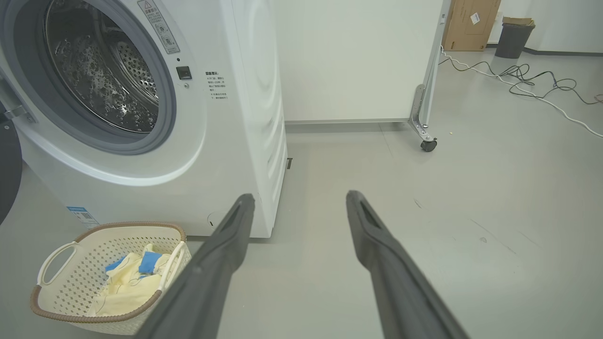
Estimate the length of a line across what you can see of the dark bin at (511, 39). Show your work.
Real size ~ 23.0 cm
Edges: (500, 37), (525, 43)
Size in the image = sqrt((525 - 500)**2 + (43 - 37)**2) = 26 px
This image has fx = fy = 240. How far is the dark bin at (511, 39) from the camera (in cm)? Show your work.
Distance = focal length * real size / size in the image = 240 * 23.0 / 26 = 212.3 cm
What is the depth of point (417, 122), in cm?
106.9
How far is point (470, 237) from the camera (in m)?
0.642
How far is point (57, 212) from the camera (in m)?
0.832
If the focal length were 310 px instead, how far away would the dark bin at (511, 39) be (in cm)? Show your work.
Distance = focal length * real size / size in the image = 310 * 23.0 / 26 = 274.2 cm
